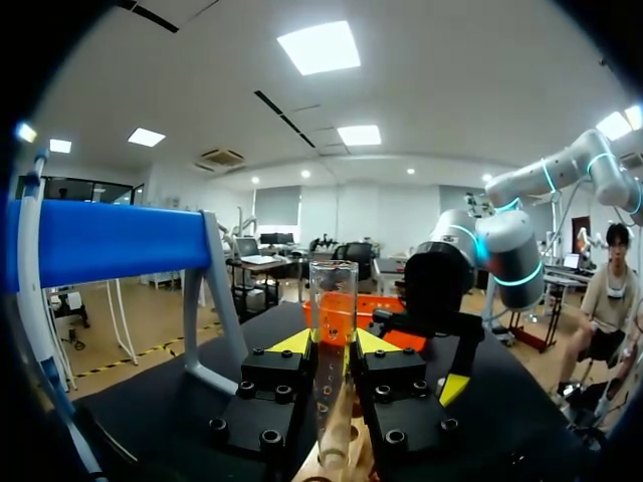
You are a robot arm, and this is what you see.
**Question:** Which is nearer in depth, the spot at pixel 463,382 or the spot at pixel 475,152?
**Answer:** spot at pixel 463,382

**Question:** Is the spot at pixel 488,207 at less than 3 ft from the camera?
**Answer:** nope

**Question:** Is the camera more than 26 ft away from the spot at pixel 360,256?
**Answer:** nope

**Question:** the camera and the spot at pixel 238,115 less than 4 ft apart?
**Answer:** nope

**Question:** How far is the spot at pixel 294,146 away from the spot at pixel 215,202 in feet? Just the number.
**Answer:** 9.4

